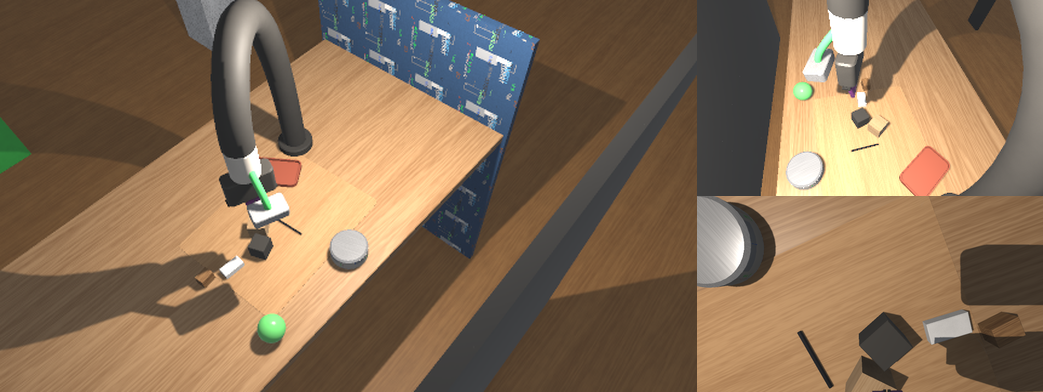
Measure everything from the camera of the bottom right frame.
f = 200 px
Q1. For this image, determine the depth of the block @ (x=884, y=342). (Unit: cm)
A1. 20.0

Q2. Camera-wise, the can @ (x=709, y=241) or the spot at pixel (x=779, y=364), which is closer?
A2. can @ (x=709, y=241)

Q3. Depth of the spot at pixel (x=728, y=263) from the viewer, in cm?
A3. 18.4

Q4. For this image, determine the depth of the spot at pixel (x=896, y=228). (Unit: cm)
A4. 22.4

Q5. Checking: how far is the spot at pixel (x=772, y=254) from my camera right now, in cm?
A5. 22.0

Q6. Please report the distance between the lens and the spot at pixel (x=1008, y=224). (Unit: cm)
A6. 23.3

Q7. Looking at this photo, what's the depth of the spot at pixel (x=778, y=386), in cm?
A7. 24.0

